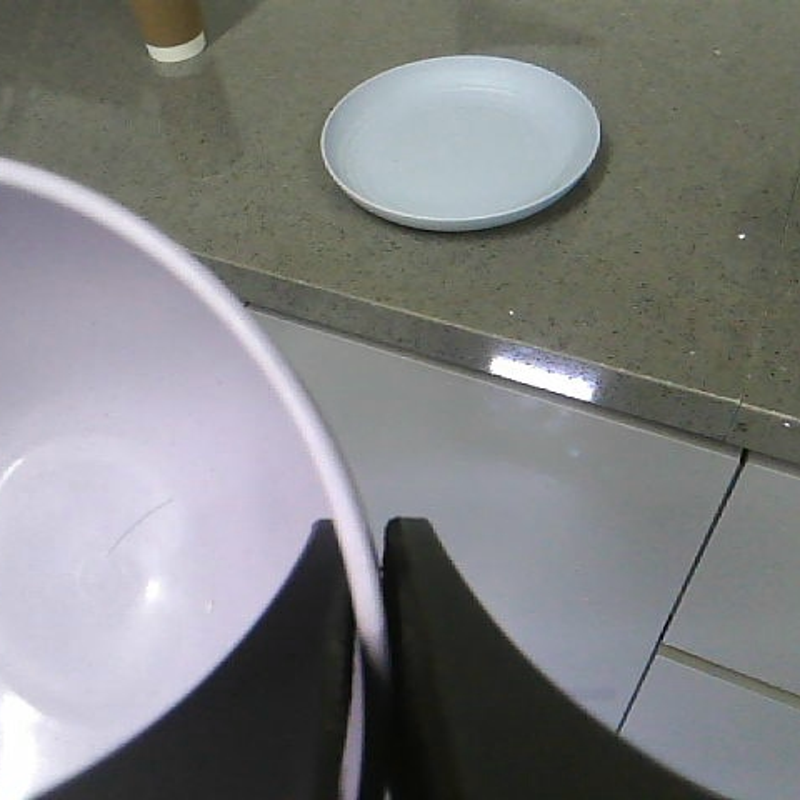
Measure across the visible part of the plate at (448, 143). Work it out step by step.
True span ≈ 21.8 cm
Opposite edges: (322, 143), (597, 143)
Span in pixels = 597 − 322 = 275 px
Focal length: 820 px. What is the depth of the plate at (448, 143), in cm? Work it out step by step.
Distance from the camera = focal length × true span / span in pixels = 820 × 21.8 / 275 = 65.0 cm
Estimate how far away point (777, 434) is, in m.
0.505
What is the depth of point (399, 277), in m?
0.601
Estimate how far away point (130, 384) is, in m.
0.153
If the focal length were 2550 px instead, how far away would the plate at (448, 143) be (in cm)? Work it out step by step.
Distance from the camera = focal length × true span / span in pixels = 2550 × 21.8 / 275 = 202.1 cm
